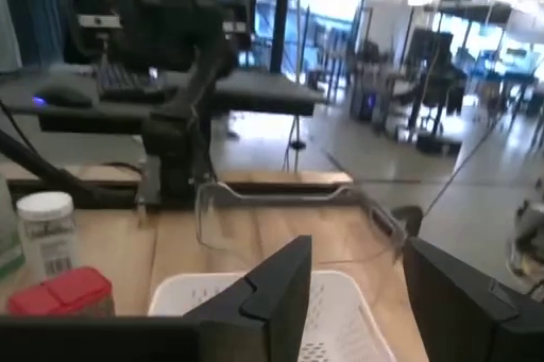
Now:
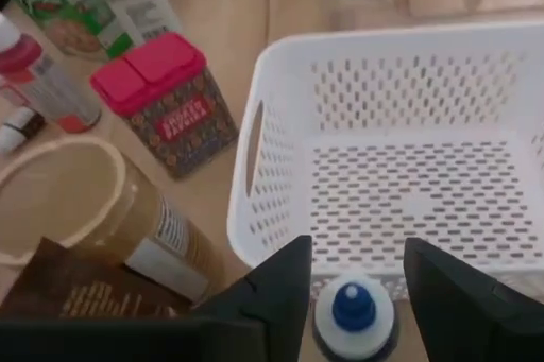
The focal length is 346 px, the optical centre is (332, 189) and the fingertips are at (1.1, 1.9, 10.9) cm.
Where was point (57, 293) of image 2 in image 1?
out of view
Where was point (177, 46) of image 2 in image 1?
[92, 277]
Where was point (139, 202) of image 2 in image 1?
out of view
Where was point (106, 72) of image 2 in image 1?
[24, 295]
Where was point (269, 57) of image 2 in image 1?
[168, 286]
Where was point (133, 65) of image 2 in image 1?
[52, 290]
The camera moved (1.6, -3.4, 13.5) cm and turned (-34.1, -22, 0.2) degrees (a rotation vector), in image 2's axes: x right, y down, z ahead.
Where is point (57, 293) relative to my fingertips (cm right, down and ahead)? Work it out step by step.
Match in image 1: out of view, so can't triangulate
Depth by eye ≈ 11.3 cm
Right of the camera = (x - centre x) · depth / focal length = (57 - 332) · 11.3 / 346 = -9.0 cm
Down from the camera = (y - centre y) · depth / focal length = (293 - 189) · 11.3 / 346 = 3.4 cm
Offset = (right, down, depth) - fingertips = (-9.0, 3.4, 11.3) - (1.1, 1.9, 10.9) = (-10.1, 1.5, 0.4) cm
Between the fingers? no
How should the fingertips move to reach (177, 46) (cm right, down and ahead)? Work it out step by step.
Match in image 1: (92, 277)
Lens distortion: small
Corrected for the turn = (92, 277) rotated by (34.1, 22, -0.2) degrees = (252, 65)
Shift in x = 252 - 177 = 75 px
Pixels from centre = 252 - 332 = -80 px
Depth = (focal length · move right - pixels from centre · move ahead) / shift = (346 · 1.6 - (-80) · 13.5) / 75 = (553.6 - (-1080)) / 75 = 1633.6 / 75 = 21.8 cm
Right of the camera ≈ -9.8 cm
Down from the camera ≈ -9.1 cm
Offset = (right, down, depth) - fingertips = (-9.8, -9.1, 21.8) - (1.1, 1.9, 10.9) = (-10.9, -11.0, 10.9) cm
Between the fingers? no
